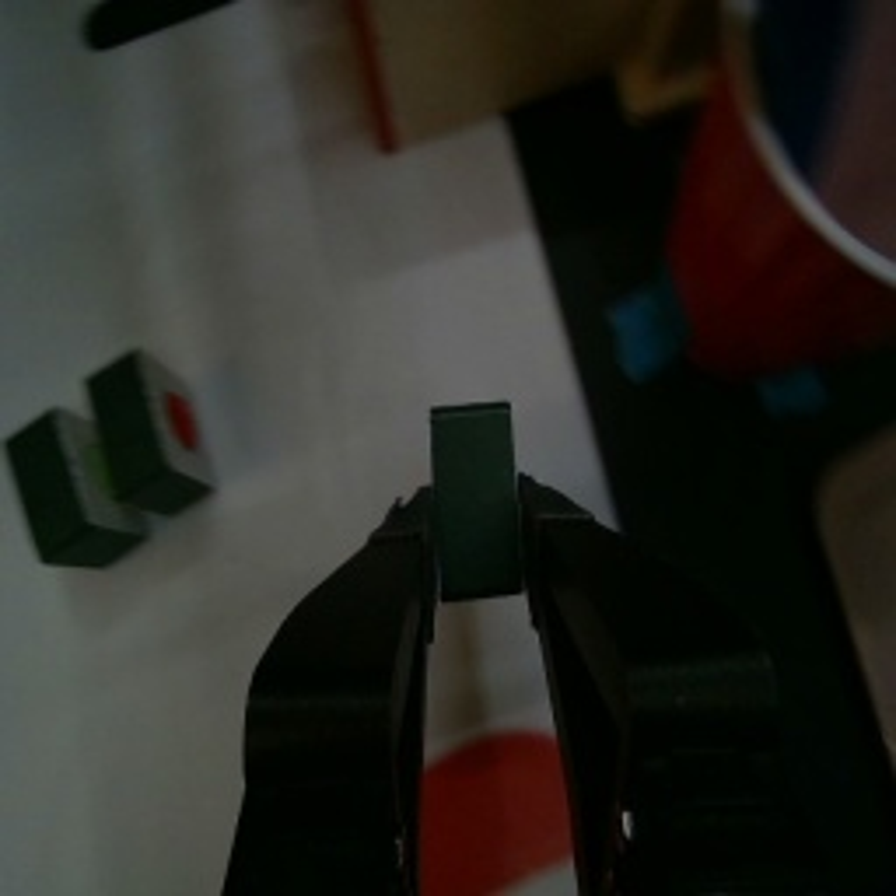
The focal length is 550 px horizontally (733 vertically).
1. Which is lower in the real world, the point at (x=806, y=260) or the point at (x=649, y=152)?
Of the point at (x=806, y=260) and the point at (x=649, y=152), the point at (x=649, y=152) is lower.
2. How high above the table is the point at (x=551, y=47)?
Measured up from the table, the point at (x=551, y=47) is at 26 mm.
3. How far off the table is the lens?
The camera is 214 mm above the table.
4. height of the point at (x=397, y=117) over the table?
The point at (x=397, y=117) is 18 mm above the table.
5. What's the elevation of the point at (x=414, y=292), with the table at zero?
The point at (x=414, y=292) is 0 mm above the table.
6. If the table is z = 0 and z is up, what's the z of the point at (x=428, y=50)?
Relative to the table, the height of the point at (x=428, y=50) is 41 mm.
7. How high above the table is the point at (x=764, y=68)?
Relative to the table, the height of the point at (x=764, y=68) is 97 mm.
